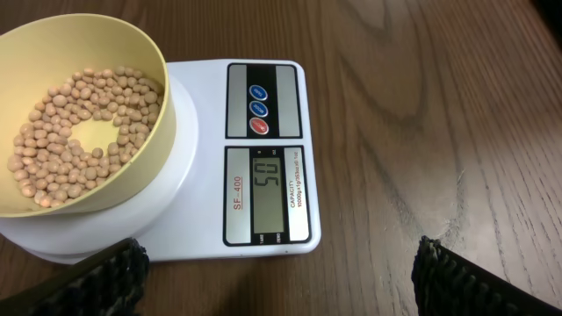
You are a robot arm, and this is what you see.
The distance from the fingertips to the display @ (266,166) is 108 millimeters.
Relative to the jaws, the side-to-side position of the scale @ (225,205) is 37 millimeters left.
Relative to my fingers, the bowl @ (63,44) is on my left.
From the wrist cam's viewpoint, getting the tool on the bowl means going up.
